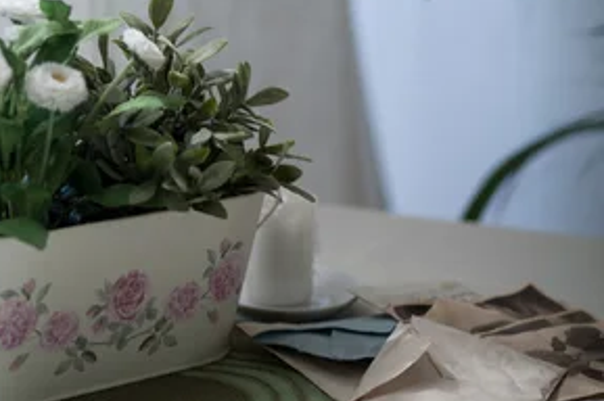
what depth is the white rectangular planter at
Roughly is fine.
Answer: 5 feet
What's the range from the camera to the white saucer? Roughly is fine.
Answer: 5 feet
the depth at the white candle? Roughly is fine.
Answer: 5 feet
